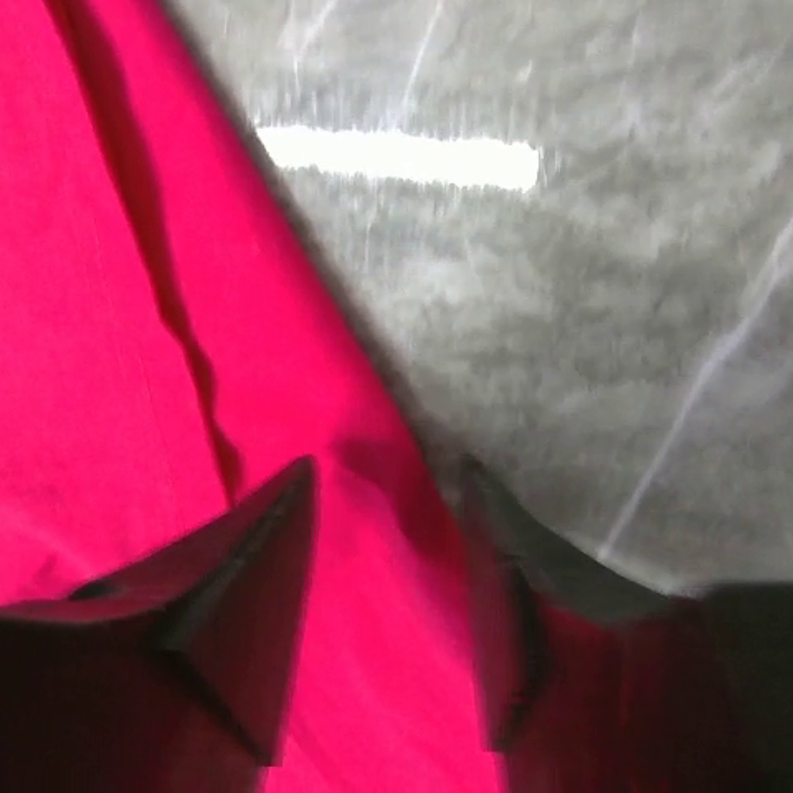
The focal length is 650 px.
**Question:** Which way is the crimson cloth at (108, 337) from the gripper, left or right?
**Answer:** Left

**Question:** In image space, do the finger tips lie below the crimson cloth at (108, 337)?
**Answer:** Yes

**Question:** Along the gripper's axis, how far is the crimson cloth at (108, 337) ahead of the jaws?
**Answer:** Approximately 3.9 cm

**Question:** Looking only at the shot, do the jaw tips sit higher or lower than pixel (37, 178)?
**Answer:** Lower

